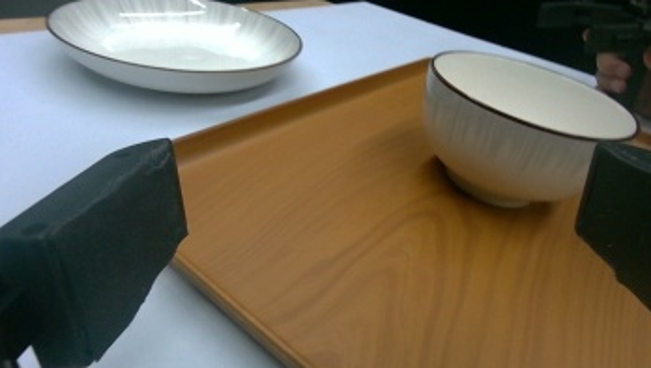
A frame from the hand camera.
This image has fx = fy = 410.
The distance from the camera to the surface at (124, 94) exceeds that to the surface at (378, 359) by 13.6 cm.
Of the surface at (365, 273) and the surface at (504, 241), the camera is closer to the surface at (365, 273).
Of the surface at (186, 266) and the surface at (421, 182), the lower depth value goes to the surface at (186, 266).
The surface at (549, 84) appears at a camera distance of 25.4 cm.
The straight-line distance between the surface at (124, 94) and the surface at (378, 359) is 23.8 cm.
